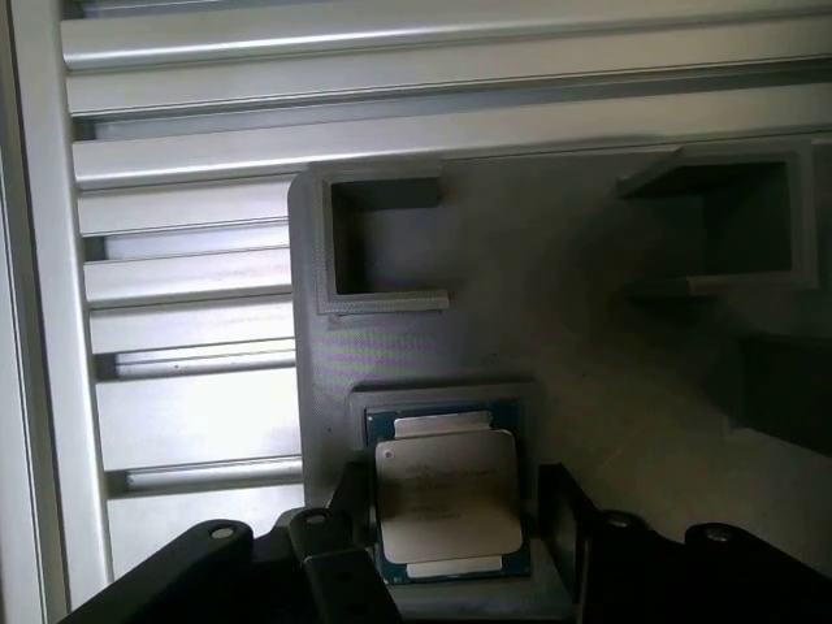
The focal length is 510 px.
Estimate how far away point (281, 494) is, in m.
0.167
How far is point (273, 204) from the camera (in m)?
0.165
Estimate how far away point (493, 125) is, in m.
0.166
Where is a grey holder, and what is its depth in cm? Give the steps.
Pixel: (752, 185)
Endpoints: (712, 145), (722, 292)
Size in pixels = √((722 - 712)² + (292 - 145)²) = 147 px
Physical size ≈ 3.7 cm
Distance from the camera = focal length · physical size / size in pixels = 510 · 3.7 / 147 = 12.8 cm
